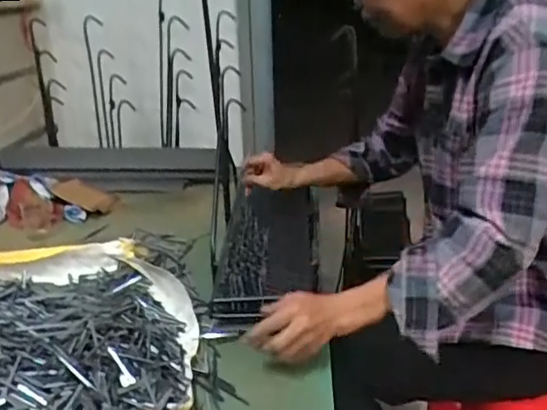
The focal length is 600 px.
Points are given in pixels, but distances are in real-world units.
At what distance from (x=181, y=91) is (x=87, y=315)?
149.8 cm

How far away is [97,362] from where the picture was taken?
0.70 meters

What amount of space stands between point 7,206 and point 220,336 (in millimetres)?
803

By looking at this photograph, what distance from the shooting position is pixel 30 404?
633 millimetres

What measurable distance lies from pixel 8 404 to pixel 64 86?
1733mm

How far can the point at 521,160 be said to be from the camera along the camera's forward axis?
2.521 feet

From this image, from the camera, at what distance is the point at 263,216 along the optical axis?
3.914 ft

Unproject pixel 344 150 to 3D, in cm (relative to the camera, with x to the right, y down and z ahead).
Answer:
(14.2, -11.1, 123.8)

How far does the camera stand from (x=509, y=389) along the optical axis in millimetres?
949

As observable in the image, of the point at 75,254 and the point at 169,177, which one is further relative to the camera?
the point at 169,177

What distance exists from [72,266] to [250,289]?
1.248 ft

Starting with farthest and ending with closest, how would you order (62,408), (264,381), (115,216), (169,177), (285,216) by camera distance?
(169,177), (115,216), (285,216), (264,381), (62,408)

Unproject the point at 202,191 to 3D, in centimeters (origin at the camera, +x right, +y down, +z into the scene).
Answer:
(-17.1, -3.3, 143.4)

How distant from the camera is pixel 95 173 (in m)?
1.59

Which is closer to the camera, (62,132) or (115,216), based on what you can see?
(115,216)

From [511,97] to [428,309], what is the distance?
28.1cm

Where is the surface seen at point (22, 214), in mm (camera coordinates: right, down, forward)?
(-573, 20, 1317)

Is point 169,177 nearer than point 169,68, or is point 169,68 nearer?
point 169,177

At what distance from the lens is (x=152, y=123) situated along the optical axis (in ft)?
7.31

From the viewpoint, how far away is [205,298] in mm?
968

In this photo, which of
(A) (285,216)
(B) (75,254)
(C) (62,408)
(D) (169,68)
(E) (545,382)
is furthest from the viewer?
(D) (169,68)

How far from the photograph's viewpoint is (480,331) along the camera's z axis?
0.87 metres

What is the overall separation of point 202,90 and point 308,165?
3.119 feet
